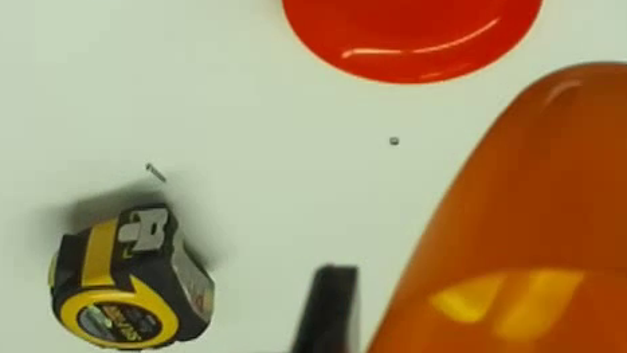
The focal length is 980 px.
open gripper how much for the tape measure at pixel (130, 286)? 2.9 inches
